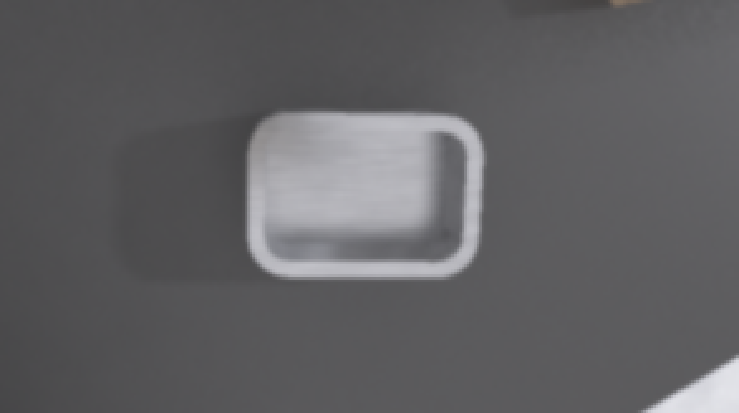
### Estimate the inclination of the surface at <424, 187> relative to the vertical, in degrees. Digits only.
90

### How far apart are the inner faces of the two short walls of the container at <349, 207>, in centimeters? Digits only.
9.7

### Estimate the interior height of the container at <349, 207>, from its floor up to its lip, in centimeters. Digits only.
4.3

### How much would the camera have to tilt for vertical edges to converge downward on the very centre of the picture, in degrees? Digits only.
11

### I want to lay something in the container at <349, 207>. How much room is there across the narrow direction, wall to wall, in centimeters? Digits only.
6.4

